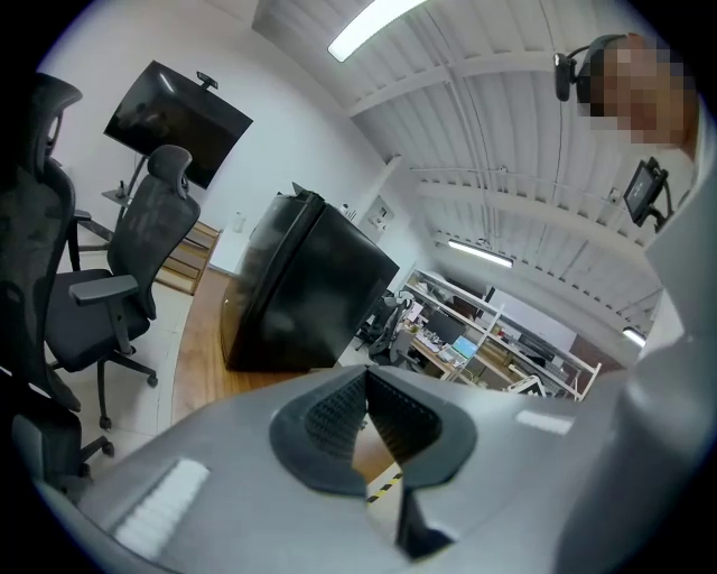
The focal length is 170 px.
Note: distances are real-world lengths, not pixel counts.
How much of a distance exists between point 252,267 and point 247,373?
0.289 meters

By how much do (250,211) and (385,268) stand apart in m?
1.746

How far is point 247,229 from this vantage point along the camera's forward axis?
5.153 ft

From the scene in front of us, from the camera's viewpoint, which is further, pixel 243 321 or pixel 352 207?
pixel 352 207

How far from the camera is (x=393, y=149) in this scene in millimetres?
2094

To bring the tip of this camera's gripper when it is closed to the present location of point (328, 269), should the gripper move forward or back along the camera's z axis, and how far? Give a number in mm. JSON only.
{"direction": "forward", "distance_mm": 289}

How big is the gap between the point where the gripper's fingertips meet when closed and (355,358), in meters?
2.452

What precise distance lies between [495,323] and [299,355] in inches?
125.54

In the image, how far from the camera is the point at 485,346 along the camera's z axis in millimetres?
2421

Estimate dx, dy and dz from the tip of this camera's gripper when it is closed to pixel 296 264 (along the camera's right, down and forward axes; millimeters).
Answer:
(-145, -96, 232)

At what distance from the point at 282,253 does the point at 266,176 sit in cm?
176.1

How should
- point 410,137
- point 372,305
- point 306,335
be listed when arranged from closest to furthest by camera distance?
point 306,335 < point 372,305 < point 410,137

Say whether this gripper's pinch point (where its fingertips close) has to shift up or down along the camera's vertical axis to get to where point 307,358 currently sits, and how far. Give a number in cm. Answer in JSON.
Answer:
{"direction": "down", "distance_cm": 18.4}

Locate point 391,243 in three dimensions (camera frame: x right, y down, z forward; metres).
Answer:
(0.507, -0.678, 2.778)

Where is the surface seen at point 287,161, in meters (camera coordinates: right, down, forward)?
(-0.795, -1.315, 1.505)

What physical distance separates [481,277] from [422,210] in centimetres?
205.5

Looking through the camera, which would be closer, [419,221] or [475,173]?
[475,173]

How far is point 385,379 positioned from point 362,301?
44.0 cm

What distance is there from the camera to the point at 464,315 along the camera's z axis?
14.056ft

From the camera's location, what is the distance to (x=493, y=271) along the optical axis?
3223 mm

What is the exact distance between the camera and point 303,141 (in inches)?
58.63

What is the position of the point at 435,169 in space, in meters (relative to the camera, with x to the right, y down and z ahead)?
(1.039, -1.611, 2.011)

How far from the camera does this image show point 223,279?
2.219 ft

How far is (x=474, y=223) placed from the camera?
258.6 cm

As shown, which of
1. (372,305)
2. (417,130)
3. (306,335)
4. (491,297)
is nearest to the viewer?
(306,335)

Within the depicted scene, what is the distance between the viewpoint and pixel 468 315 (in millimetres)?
4216

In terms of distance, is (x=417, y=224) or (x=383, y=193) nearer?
(x=383, y=193)
